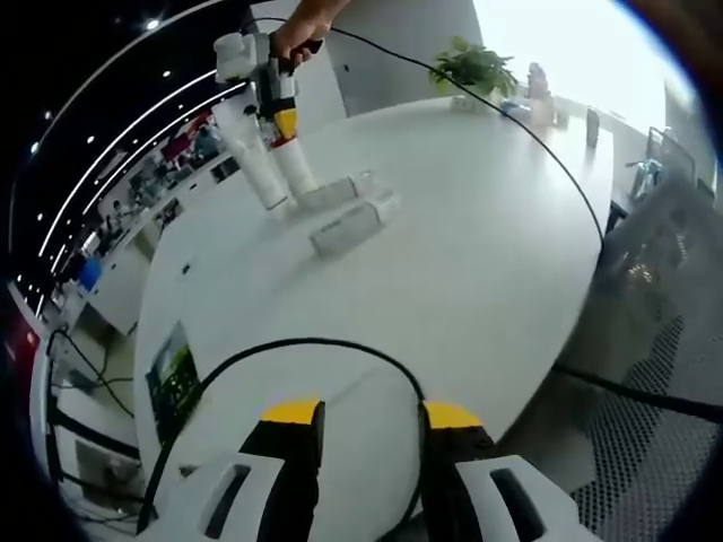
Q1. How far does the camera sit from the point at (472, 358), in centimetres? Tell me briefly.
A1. The distance between the lens and the point at (472, 358) is 16.3cm.

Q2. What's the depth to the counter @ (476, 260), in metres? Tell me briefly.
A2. The range from the camera to the counter @ (476, 260) is 0.220m.

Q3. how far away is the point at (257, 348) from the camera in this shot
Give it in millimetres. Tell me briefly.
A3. In this image, the depth of the point at (257, 348) is roughly 214mm.

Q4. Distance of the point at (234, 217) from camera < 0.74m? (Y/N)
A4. Y.

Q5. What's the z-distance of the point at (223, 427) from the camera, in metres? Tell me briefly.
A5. The point at (223, 427) sits 0.166m from the camera.

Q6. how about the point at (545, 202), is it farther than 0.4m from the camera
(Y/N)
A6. N.

